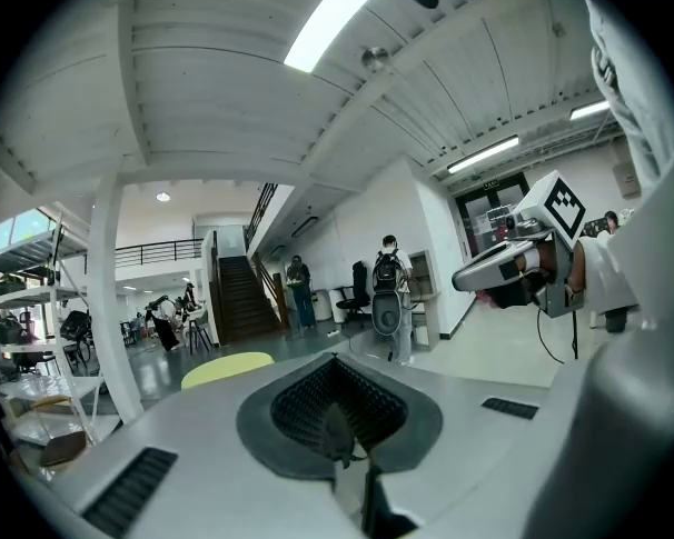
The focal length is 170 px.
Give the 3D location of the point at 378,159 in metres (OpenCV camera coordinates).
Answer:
(0.663, -1.766, 2.365)

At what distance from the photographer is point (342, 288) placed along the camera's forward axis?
3.341 m

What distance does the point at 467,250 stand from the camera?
11.783ft

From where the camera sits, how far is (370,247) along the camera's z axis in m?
3.004

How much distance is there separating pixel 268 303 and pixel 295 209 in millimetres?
2568

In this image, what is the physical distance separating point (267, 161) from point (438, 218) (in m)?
2.733

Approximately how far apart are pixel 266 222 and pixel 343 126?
284.8 cm

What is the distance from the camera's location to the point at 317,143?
1.788 m

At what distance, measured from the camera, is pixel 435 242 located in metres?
2.185

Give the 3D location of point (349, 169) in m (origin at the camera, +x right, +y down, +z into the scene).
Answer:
(0.208, -1.657, 2.530)

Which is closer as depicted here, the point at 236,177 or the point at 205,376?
the point at 205,376

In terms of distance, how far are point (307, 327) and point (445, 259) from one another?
9.387ft

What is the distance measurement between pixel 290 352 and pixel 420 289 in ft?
6.714

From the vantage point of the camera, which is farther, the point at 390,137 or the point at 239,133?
the point at 390,137

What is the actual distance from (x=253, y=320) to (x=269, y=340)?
1107mm

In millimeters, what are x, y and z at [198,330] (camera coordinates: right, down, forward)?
(-2553, 1124, 2481)

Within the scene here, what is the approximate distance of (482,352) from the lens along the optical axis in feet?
4.655

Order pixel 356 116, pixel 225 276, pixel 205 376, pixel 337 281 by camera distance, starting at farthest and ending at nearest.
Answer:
pixel 225 276 → pixel 337 281 → pixel 356 116 → pixel 205 376

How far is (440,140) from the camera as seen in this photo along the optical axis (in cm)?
196.5

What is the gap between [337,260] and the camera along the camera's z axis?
12.474 ft

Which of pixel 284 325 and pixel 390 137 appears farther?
pixel 284 325

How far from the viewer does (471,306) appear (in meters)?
2.942

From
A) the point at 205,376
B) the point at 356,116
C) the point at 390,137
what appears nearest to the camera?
the point at 205,376
